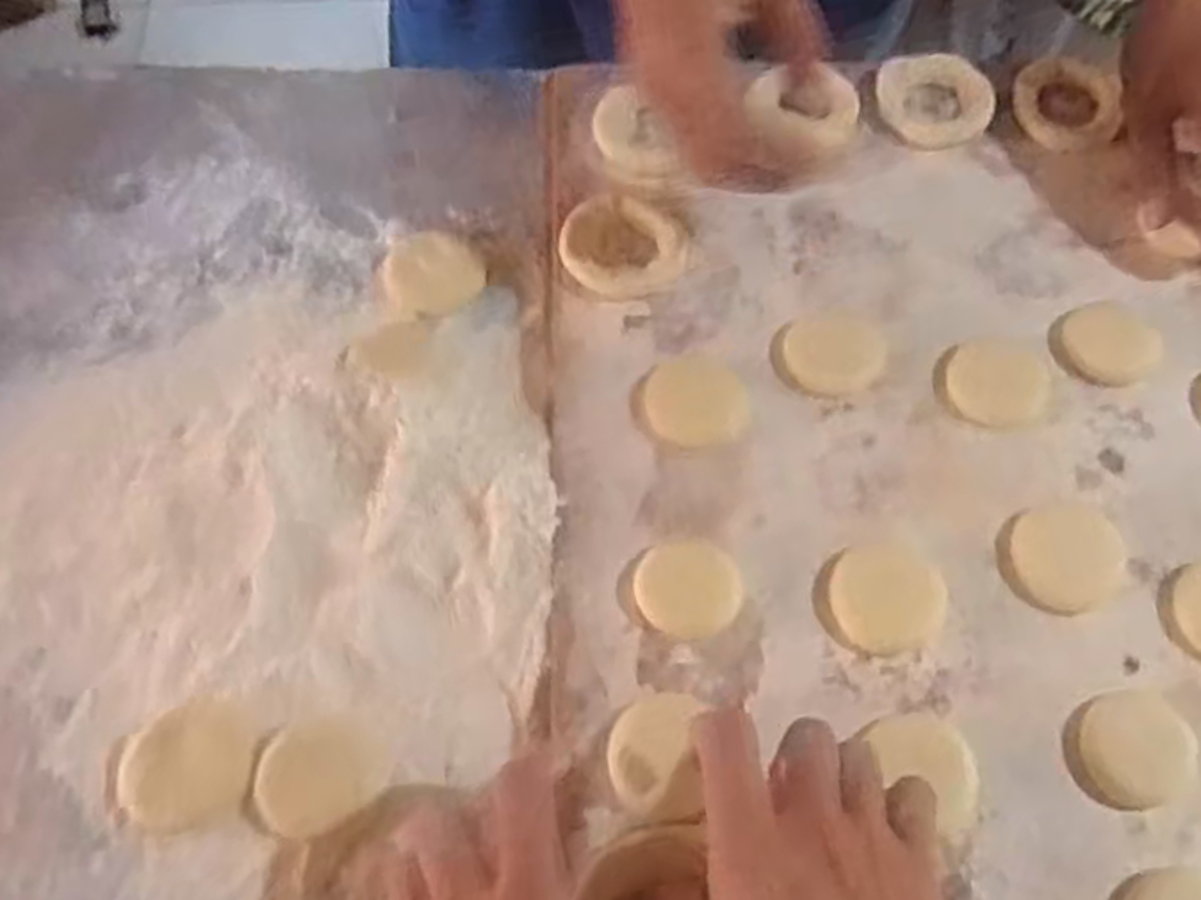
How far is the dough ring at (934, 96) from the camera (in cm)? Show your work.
Edges: (874, 100), (996, 100)
Physical size ~ 7.0 cm
Apparent size = 996 - 874 = 122 px
Focal length ~ 1170 px
Depth = focal length * physical size / apparent size = 1170 * 7.0 / 122 = 67.1 cm
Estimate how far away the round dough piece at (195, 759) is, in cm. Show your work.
Edges: (114, 767), (253, 767)
Physical size ~ 5.9 cm
Apparent size = 253 - 114 = 139 px
Depth = focal length * physical size / apparent size = 1170 * 5.9 / 139 = 49.7 cm
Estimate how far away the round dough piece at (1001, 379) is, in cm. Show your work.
Edges: (936, 385), (1052, 385)
Physical size ~ 5.8 cm
Apparent size = 1052 - 936 = 116 px
Depth = focal length * physical size / apparent size = 1170 * 5.8 / 116 = 58.5 cm
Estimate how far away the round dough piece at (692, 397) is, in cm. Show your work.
Edges: (636, 402), (748, 402)
Physical size ~ 5.5 cm
Apparent size = 748 - 636 = 112 px
Depth = focal length * physical size / apparent size = 1170 * 5.5 / 112 = 57.5 cm
